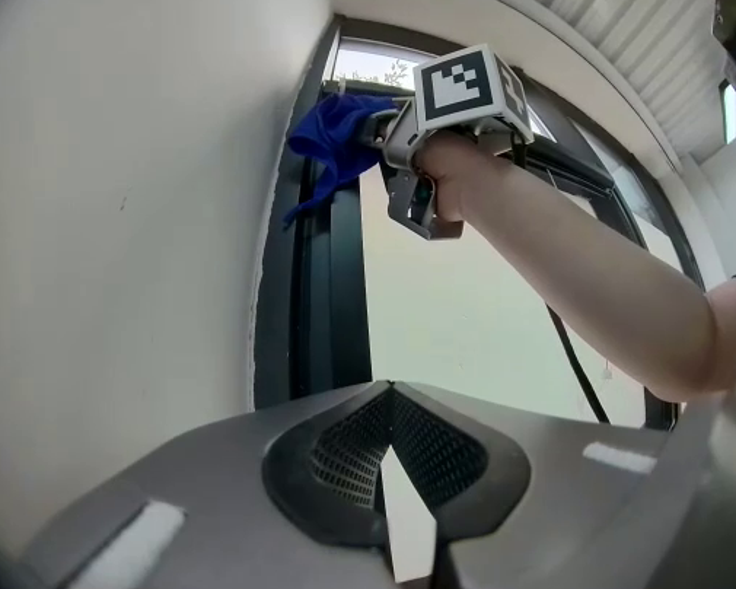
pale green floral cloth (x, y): not in the image
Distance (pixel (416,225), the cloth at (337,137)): 125 mm
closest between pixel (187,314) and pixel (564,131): pixel (187,314)
